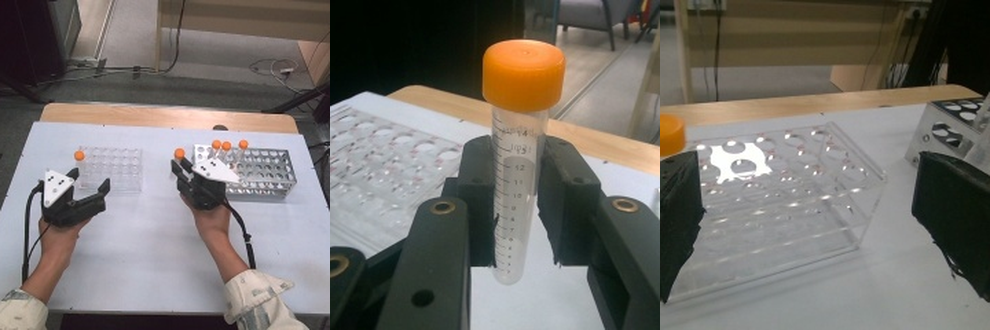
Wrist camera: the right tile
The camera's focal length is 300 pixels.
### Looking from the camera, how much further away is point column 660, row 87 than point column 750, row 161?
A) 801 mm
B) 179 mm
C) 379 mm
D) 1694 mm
D

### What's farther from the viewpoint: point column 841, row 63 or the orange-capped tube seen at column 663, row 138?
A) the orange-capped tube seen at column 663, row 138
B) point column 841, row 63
B

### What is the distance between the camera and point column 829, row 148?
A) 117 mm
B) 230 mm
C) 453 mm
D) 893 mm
B

